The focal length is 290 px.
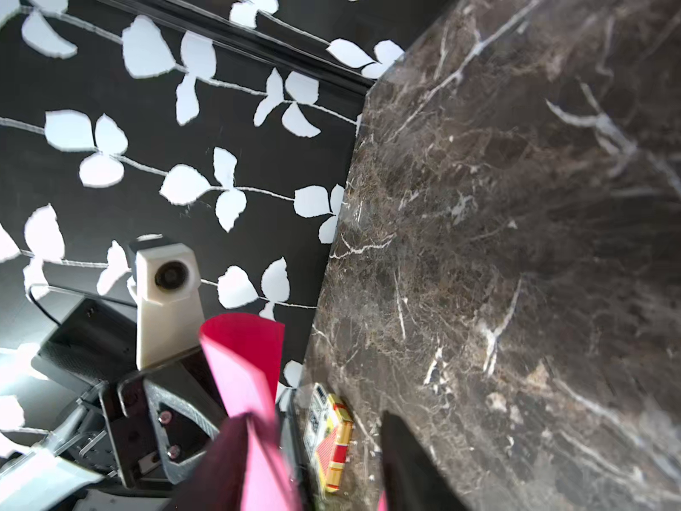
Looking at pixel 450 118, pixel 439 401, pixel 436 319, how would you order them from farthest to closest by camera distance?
1. pixel 450 118
2. pixel 436 319
3. pixel 439 401

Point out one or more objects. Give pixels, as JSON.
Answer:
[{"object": "paper", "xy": [246, 354]}]

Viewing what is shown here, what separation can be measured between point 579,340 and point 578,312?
0.049ft

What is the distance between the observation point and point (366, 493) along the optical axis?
0.34m

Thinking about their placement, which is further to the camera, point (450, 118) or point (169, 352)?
point (450, 118)

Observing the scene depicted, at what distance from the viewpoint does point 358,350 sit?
1.428ft

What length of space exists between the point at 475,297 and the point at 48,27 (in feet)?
2.77

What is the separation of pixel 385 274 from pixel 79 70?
70.0 cm

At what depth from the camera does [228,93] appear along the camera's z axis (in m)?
0.61

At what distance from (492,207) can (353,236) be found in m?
0.32

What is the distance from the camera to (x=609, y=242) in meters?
0.18

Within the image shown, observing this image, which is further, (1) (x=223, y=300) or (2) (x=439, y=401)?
(1) (x=223, y=300)

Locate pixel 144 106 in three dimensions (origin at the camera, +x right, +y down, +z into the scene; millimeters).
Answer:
(-414, -292, 567)

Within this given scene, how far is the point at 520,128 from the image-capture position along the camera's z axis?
24.8cm

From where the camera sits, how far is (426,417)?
0.903ft

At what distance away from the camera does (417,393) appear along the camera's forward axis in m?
0.29

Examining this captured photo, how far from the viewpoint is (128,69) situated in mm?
550

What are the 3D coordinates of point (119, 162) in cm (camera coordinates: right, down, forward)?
(-47.3, -18.5, 56.7)
